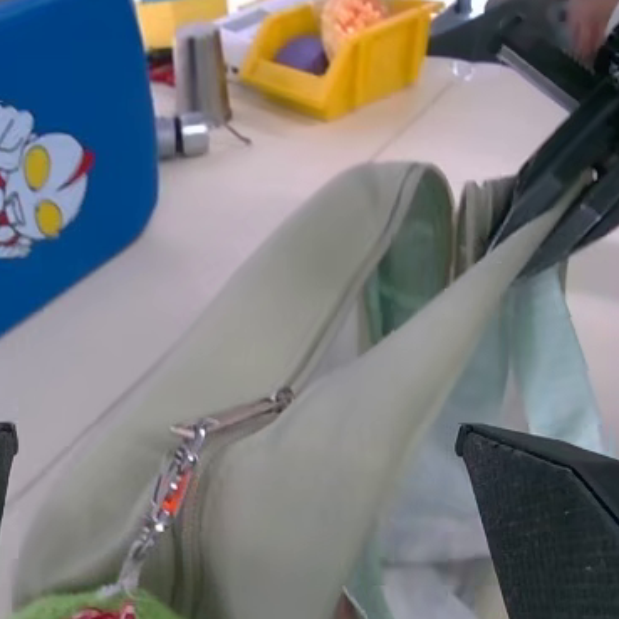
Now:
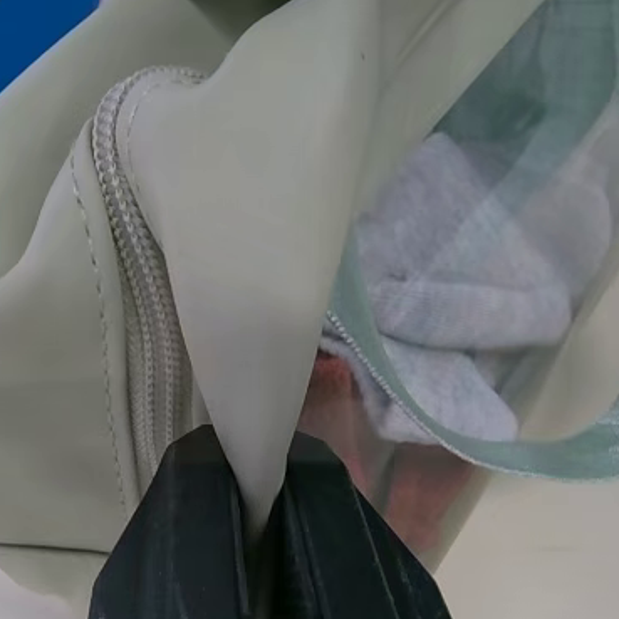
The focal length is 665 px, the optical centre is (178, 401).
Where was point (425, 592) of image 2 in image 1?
on the gripper
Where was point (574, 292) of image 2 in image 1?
hidden
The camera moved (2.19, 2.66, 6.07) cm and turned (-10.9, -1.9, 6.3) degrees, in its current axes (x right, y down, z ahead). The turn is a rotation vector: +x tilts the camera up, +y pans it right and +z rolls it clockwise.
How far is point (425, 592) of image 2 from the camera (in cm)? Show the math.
Match in image 1: it moves with the camera, so can't triangulate
Depth by eye: about 6.5 cm
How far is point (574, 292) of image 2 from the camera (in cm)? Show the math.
Match in image 1: hidden, so can't triangulate
Depth by eye: about 21.3 cm
